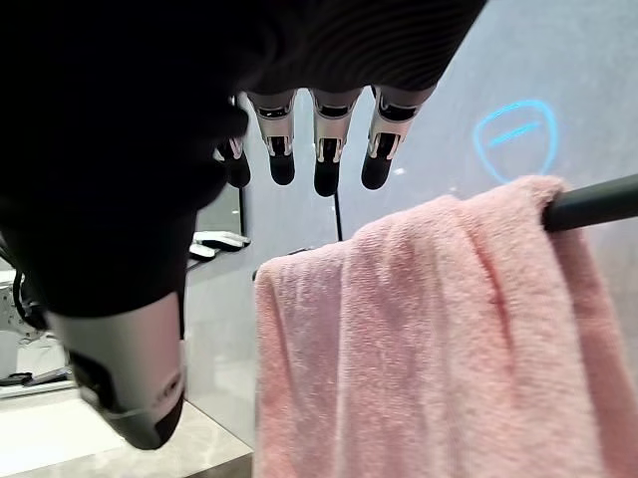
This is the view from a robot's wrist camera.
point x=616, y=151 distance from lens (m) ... 0.227
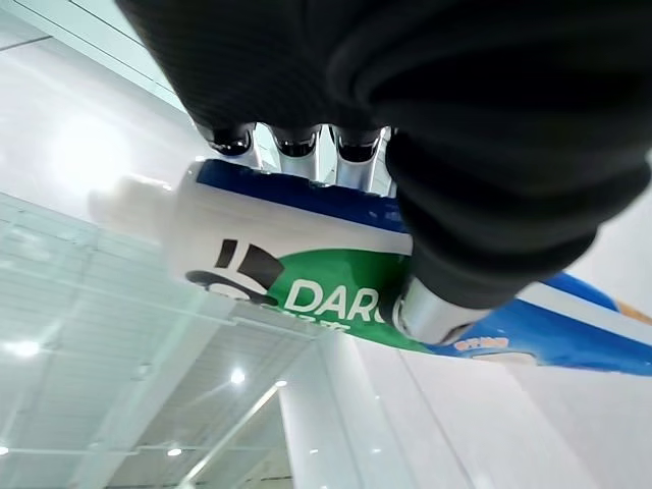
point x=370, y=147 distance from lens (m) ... 0.136
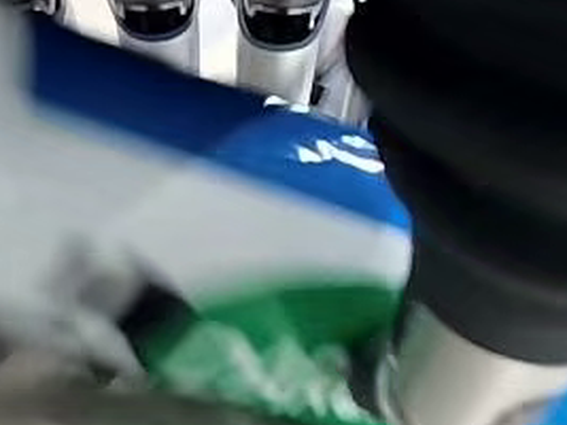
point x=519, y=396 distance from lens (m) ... 0.106
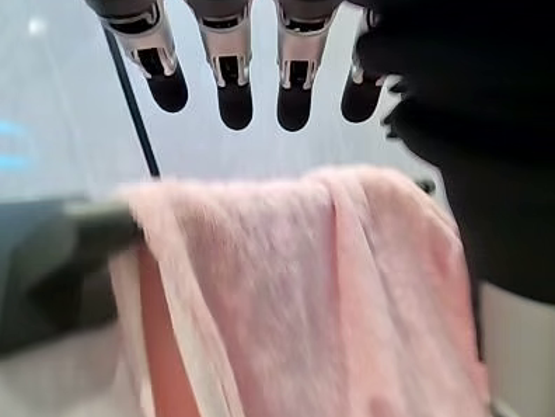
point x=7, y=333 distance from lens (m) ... 0.218
